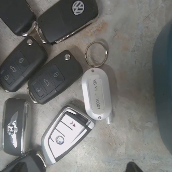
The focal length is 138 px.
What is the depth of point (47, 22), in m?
0.153
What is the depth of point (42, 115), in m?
0.184
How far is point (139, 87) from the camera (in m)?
0.157
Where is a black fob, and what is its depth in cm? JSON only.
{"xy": [32, 166], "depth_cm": 17.6}
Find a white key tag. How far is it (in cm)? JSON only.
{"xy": [95, 95], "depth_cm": 15.4}
